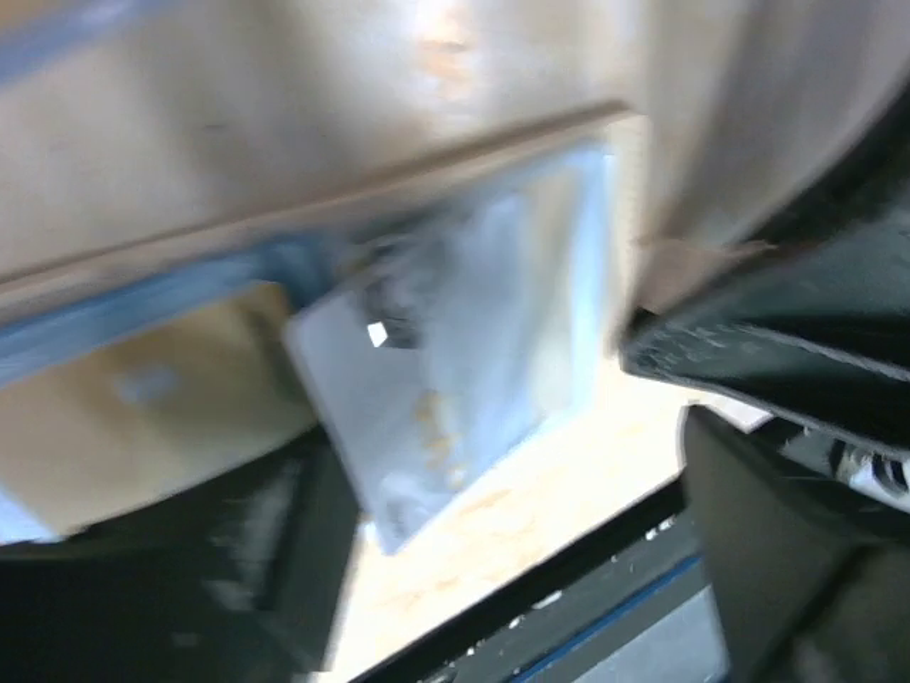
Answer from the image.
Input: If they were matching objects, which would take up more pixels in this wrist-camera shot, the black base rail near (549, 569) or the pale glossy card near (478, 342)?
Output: The pale glossy card
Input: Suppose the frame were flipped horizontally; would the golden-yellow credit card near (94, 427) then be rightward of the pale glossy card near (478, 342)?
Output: Yes
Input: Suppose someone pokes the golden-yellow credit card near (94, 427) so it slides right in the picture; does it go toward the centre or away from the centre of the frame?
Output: Toward the centre
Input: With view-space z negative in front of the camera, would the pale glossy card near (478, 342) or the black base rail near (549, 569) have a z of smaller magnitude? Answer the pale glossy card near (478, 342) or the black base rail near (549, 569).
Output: The pale glossy card
